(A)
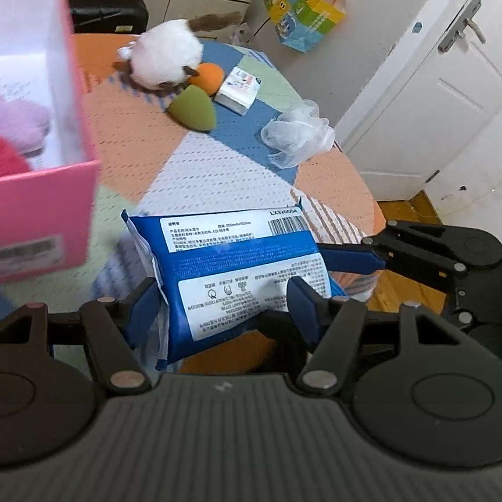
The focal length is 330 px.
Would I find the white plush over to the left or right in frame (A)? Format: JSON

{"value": "left"}

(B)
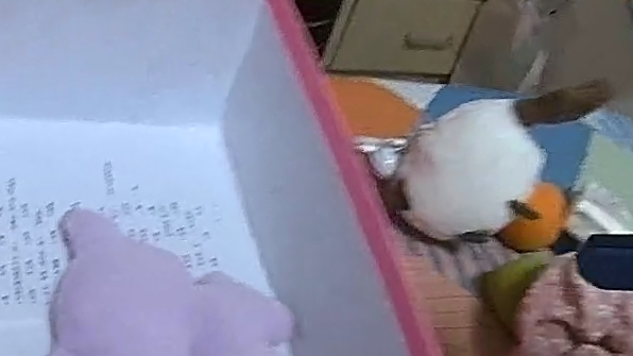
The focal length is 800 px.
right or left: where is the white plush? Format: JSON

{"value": "right"}

